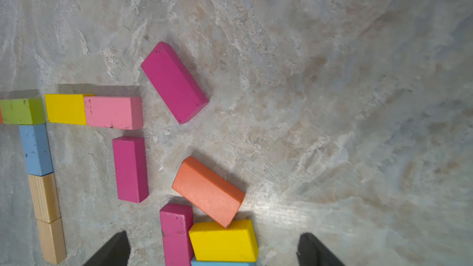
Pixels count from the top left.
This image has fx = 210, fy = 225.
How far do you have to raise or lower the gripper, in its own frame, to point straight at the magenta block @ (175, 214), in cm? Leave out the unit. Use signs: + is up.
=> -6.9
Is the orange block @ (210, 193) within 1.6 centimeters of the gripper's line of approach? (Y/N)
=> N
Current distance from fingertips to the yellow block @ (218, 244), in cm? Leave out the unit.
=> 10.0
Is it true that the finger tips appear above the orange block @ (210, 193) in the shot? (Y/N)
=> N
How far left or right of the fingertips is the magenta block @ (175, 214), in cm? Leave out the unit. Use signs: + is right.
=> -4.0
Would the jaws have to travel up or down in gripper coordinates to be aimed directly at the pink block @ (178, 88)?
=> up
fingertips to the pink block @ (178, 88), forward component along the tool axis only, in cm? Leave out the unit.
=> 10.5
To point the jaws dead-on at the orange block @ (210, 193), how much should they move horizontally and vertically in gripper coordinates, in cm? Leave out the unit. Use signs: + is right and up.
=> [-0.7, -3.8]
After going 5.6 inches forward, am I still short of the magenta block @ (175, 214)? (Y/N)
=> N
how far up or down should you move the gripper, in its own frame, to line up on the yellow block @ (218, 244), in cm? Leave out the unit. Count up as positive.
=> -8.1
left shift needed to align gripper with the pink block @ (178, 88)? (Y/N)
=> Y
